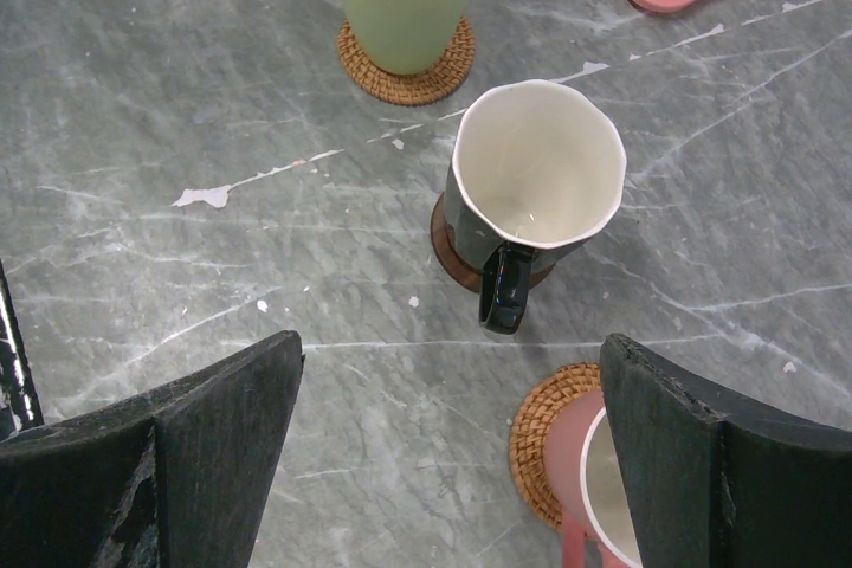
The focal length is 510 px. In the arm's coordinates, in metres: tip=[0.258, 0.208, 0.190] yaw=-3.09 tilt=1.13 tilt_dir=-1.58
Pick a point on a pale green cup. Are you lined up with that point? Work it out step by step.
Pale green cup: at (402, 28)
Where the gripper would land, going straight down: (425, 384)
Offset right in the picture ≈ -0.022 m
Offset up in the picture ≈ 0.202 m
Picture right, in the arm's axes = (cos(yaw), sin(yaw)) = (cos(-3.09), sin(-3.09)) = (-0.999, -0.052)
Picture up, in the arm's axes = (-sin(yaw), cos(yaw)) = (0.052, -0.999)
Move = offset right × picture right + offset up × picture up = -0.022 × (-0.999, -0.052) + 0.202 × (0.052, -0.999) = (0.032, -0.201) m
Target = tip + move = (0.258, 0.208) + (0.032, -0.201) = (0.290, 0.007) m
Distance to move = √(0.032² + (-0.201)²) = 0.204 m
Lined up (within 0.02 m)? 0.204 ≥ 0.02, so no
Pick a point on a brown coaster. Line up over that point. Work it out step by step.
Brown coaster: at (417, 89)
Where the gripper would land, going straight down: (425, 384)
Offset right in the picture ≈ -0.012 m
Offset up in the picture ≈ 0.205 m
Picture right, in the arm's axes = (cos(yaw), sin(yaw)) = (cos(-3.09), sin(-3.09)) = (-0.999, -0.052)
Picture up, in the arm's axes = (-sin(yaw), cos(yaw)) = (0.052, -0.999)
Move = offset right × picture right + offset up × picture up = -0.012 × (-0.999, -0.052) + 0.205 × (0.052, -0.999) = (0.023, -0.204) m
Target = tip + move = (0.258, 0.208) + (0.023, -0.204) = (0.281, 0.004) m
Distance to move = √(0.023² + (-0.204)²) = 0.205 m
Lined up already (within 0.02 m)? 0.205 ≥ 0.02, so no
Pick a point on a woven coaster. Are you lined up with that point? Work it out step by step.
Woven coaster: at (573, 381)
Where the gripper would land, going straight down: (425, 384)
Offset right in the picture ≈ 0.095 m
Offset up in the picture ≈ 0.002 m
Picture right, in the arm's axes = (cos(yaw), sin(yaw)) = (cos(-3.09), sin(-3.09)) = (-0.999, -0.052)
Picture up, in the arm's axes = (-sin(yaw), cos(yaw)) = (0.052, -0.999)
Move = offset right × picture right + offset up × picture up = 0.095 × (-0.999, -0.052) + 0.002 × (0.052, -0.999) = (-0.095, -0.007) m
Target = tip + move = (0.258, 0.208) + (-0.095, -0.007) = (0.163, 0.201) m
Distance to move = √((-0.095)² + (-0.007)²) = 0.095 m
Lined up (within 0.02 m)? 0.095 ≥ 0.02, so no
